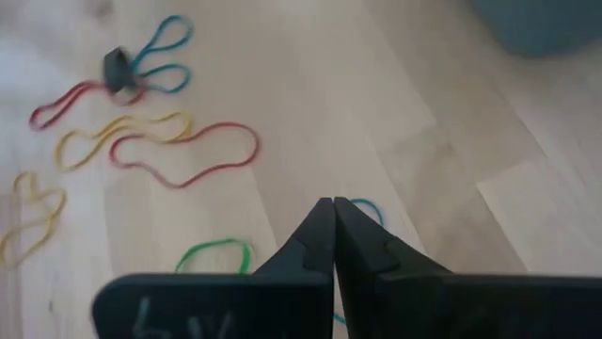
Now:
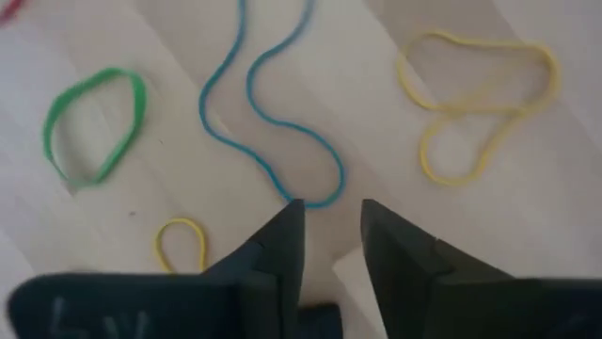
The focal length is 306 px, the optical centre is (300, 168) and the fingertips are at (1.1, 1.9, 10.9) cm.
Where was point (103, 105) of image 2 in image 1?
[218, 260]
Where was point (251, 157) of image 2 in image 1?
out of view
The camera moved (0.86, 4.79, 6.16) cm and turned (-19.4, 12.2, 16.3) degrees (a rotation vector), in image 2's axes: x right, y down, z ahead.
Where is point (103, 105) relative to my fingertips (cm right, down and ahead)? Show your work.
Same point in image 1: (218, 260)
Lens distortion: small
Corrected for the turn = (218, 260) rotated by (19.4, -12.2, -16.3) degrees = (166, 186)
Shift in y = 186 - 105 = 81 px
Pixels from centre = 186 - 168 = 18 px
Depth = (focal length * move down - pixels from centre * move ahead) / shift = (306 * 4.79 - 18 * 6.16) / 81 = (1465.74 - 110.88) / 81 = 1354.86 / 81 = 16.7 cm
Right of the camera = (x - centre x) * depth / focal length = (103 - 300) * 16.7 / 306 = -10.8 cm
Down from the camera = (y - centre y) * depth / focal length = (105 - 168) * 16.7 / 306 = -3.4 cm
From the fingertips = (right, down, depth) - fingertips = (-10.8, -3.4, 16.7) - (1.1, 1.9, 10.9) = (-11.9, -5.3, 5.8) cm
Between the fingers? no
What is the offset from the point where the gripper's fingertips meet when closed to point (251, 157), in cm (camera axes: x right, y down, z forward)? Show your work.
Same point in image 1: out of view, so can't triangulate
Estimated depth: about 15.7 cm
Right of the camera = (x - centre x) * depth / focal length = (251 - 300) * 15.7 / 306 = -2.5 cm
Down from the camera = (y - centre y) * depth / focal length = (157 - 168) * 15.7 / 306 = -0.6 cm
From the fingertips = (right, down, depth) - fingertips = (-2.5, -0.6, 15.7) - (1.1, 1.9, 10.9) = (-3.6, -2.5, 4.8) cm
Between the fingers? no
